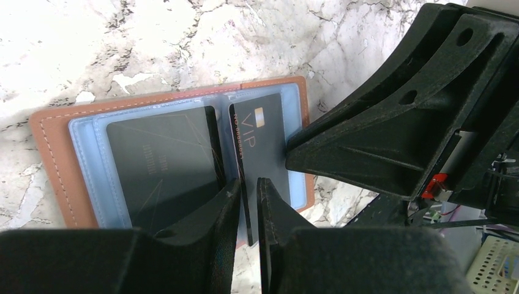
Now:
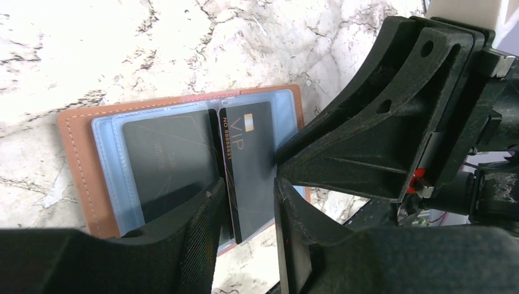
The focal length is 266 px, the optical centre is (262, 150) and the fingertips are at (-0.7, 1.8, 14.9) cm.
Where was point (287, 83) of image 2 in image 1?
[287, 76]
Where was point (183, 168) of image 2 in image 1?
[176, 172]
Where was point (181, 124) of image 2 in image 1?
[173, 123]
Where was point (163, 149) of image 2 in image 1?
[153, 151]
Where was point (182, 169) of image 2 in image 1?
[174, 173]
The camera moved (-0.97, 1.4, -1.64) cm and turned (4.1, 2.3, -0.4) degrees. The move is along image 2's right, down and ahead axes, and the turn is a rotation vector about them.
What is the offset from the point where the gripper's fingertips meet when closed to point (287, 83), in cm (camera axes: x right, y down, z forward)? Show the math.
In image 1: (287, 76)
Lens distortion: small
Corrected for the turn = (287, 76) rotated by (-4.1, -2.3, 0.4) degrees = (276, 96)
Parallax in y = 96 - 83 = 13 px
Pixels from centre = 96 - 150 = -54 px
Depth = (focal length · move down - pixels from centre · move ahead) / parallax = (266 · 1.4 - (-54) · (-1.64)) / 13 = (372.4 - 88.56) / 13 = 283.84 / 13 = 21.8 cm
Right of the camera = (x - centre x) · depth / focal length = (287 - 262) · 21.8 / 266 = 2.0 cm
Down from the camera = (y - centre y) · depth / focal length = (83 - 150) · 21.8 / 266 = -5.5 cm
From the fingertips = (right, down, depth) - fingertips = (2.0, -5.5, 21.8) - (-0.7, 1.8, 14.9) = (2.7, -7.3, 6.9) cm
Between the fingers? no
